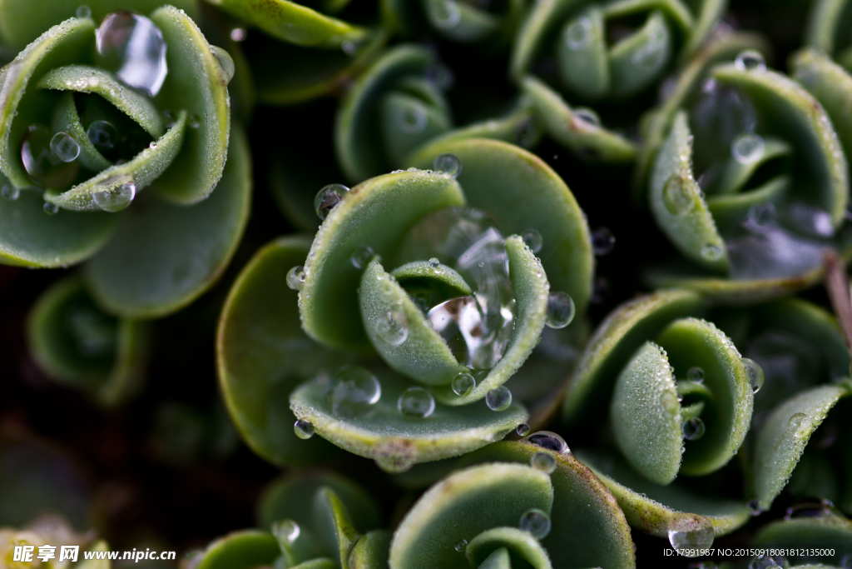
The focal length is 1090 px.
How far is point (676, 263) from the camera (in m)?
0.074
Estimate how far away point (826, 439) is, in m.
0.067
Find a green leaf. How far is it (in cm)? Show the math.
Location: (270, 354)
Opposite edges: (265, 247), (278, 464)
Apparent span = √((278 - 265)² + (464 - 247)²) = 217 px
Real span ≈ 1.4 cm
Distance = focal length · real span / apparent span = 1090 · 1.4 / 217 = 7.0 cm
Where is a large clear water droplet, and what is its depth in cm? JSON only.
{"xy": [133, 50], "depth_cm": 6.6}
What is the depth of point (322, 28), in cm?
6.8
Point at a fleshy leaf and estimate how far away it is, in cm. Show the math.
Location: (402, 430)
Opposite edges: (296, 416), (525, 420)
Apparent span = √((525 - 296)² + (420 - 416)²) = 229 px
Real span ≈ 1.3 cm
Distance = focal length · real span / apparent span = 1090 · 1.3 / 229 = 6.2 cm
